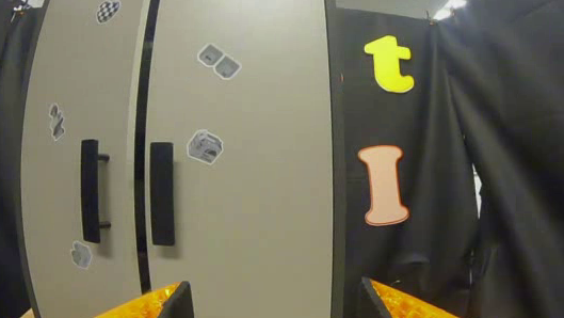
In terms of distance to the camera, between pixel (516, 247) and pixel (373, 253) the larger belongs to pixel (373, 253).
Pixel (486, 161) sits 39.5 in from the camera.
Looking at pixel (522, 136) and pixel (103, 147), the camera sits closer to pixel (103, 147).
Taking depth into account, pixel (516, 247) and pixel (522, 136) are 14.9 in apart.
